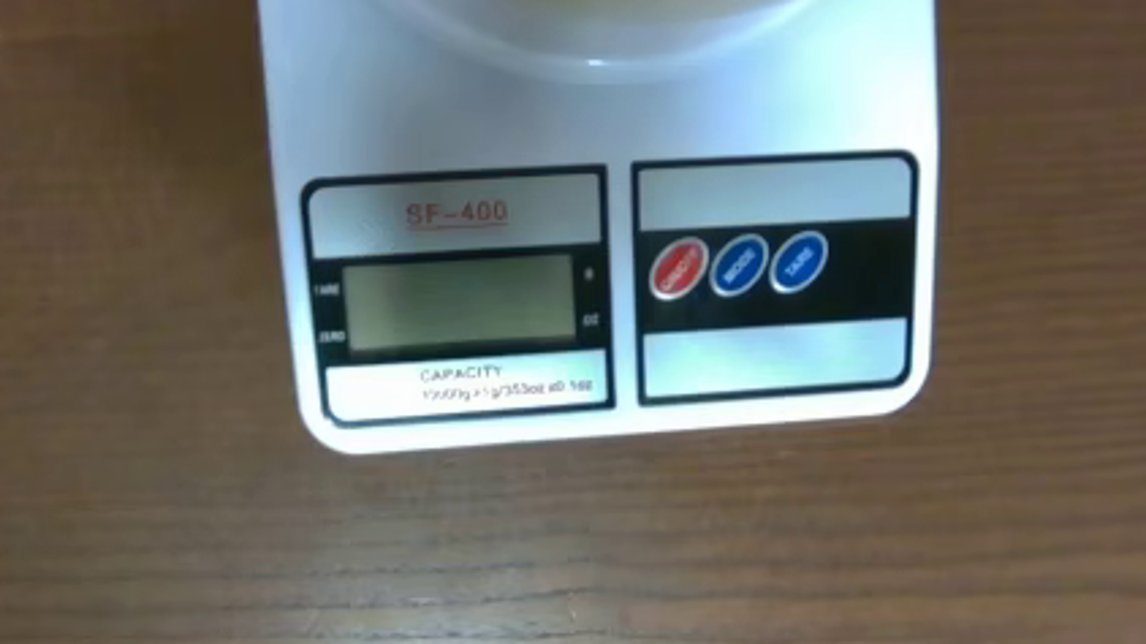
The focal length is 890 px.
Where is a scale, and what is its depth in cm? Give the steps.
Location: (612, 235)
Edges: (277, 204), (934, 185)
Span in pixels = sqrt((934 - 277)^2 + (204 - 185)^2) = 657 px
Real span: about 15.1 cm
Distance from the camera = focal length * real span / span in pixels = 890 * 15.1 / 657 = 20.5 cm
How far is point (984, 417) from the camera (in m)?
0.234
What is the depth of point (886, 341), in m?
0.213
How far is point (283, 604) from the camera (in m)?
0.222
